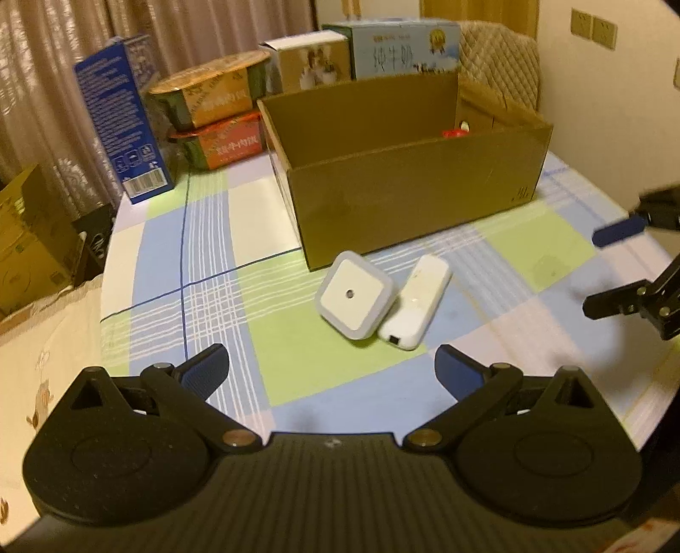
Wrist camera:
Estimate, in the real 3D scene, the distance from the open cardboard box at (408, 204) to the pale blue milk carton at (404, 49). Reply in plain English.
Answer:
The distance separating the open cardboard box at (408, 204) and the pale blue milk carton at (404, 49) is roughly 39.6 cm.
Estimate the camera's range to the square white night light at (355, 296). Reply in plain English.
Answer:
Measured from the camera, the square white night light at (355, 296) is 27.1 cm away.
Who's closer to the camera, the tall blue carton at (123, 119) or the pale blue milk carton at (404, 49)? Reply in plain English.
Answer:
In the comparison between the tall blue carton at (123, 119) and the pale blue milk carton at (404, 49), the closer to the camera is the tall blue carton.
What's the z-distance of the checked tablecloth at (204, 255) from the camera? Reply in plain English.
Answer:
The camera is separated from the checked tablecloth at (204, 255) by 37.7 cm.
